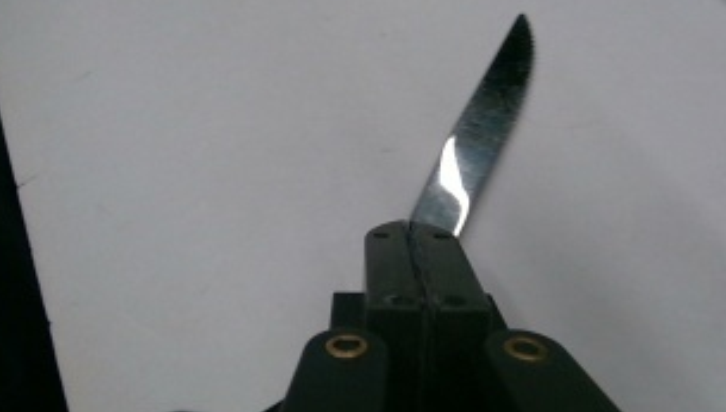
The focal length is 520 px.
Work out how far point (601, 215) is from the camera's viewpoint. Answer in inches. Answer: I'd say 5.6 inches.
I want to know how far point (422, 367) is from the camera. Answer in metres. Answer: Maybe 0.075 metres.
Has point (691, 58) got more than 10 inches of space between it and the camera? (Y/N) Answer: N
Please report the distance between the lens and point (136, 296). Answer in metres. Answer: 0.142 metres, roughly.
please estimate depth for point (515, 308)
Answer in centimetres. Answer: Depth: 13.2 centimetres.
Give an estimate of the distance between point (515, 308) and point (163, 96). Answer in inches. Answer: ~5.2 inches
